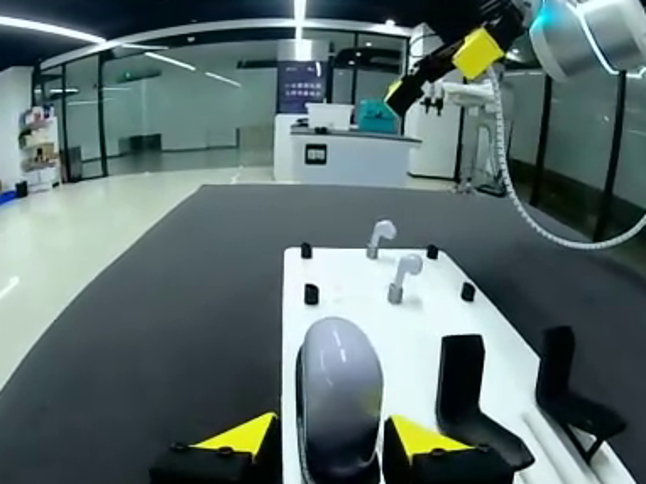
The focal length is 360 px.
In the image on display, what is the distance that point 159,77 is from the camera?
4408mm

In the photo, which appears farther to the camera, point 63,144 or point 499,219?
point 63,144

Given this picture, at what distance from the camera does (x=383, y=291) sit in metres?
0.266

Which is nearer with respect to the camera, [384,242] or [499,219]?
[384,242]

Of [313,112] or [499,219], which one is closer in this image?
[499,219]

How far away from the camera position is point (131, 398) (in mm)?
157

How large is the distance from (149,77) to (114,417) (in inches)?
217.33

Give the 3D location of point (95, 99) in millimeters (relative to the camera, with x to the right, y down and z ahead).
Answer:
(-3500, -2307, 4374)

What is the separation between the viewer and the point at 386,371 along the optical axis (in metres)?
0.179

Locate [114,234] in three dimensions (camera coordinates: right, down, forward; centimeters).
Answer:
(-160.9, -10.2, 241.6)

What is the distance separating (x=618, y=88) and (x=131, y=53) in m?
5.861

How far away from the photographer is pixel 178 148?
4.721 metres

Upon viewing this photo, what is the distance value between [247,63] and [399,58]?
211.6 cm

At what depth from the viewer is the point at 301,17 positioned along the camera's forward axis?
13.747 ft

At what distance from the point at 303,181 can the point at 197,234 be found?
2.136 meters

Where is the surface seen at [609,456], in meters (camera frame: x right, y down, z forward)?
(0.137, 0.097, 0.105)

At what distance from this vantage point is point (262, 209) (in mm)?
511

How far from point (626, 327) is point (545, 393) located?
0.179m

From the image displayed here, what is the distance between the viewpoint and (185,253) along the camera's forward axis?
1.145 ft

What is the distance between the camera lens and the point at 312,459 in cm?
9.0

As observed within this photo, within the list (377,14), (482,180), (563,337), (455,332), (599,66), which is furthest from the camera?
(377,14)

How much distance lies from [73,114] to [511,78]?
6118mm

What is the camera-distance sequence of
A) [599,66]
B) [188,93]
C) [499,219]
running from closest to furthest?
[599,66]
[499,219]
[188,93]
